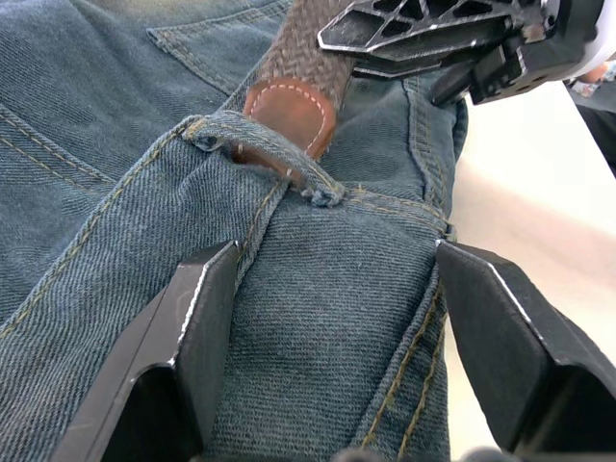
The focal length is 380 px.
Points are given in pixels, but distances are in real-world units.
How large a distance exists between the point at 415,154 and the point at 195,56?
4.30 inches

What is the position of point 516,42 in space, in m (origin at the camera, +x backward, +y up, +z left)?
(-0.139, 0.069, -0.077)

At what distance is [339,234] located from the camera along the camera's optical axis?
103mm

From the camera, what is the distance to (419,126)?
0.537 feet

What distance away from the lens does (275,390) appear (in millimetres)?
85

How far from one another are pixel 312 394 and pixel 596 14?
0.165 meters

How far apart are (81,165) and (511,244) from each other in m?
0.166

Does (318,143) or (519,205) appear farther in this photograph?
(519,205)

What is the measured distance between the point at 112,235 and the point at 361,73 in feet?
0.339

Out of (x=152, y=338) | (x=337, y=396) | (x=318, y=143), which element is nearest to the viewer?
(x=152, y=338)

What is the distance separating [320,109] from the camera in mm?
121

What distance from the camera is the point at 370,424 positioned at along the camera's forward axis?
8.0 cm

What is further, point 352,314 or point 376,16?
point 376,16

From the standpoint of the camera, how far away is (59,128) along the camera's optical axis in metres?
0.115

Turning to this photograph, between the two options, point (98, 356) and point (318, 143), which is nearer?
point (98, 356)

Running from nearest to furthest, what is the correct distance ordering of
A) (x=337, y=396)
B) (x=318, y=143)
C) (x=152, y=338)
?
(x=152, y=338) → (x=337, y=396) → (x=318, y=143)

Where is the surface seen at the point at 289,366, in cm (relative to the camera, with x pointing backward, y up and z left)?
(-8.7, -3.1, 0.4)

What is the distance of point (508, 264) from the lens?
0.245ft

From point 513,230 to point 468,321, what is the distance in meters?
0.113

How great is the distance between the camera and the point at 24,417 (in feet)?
0.230

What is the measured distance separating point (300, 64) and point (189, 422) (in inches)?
4.16

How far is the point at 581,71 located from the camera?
0.153 m

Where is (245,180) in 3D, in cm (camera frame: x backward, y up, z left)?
(-10.7, 1.4, 1.7)
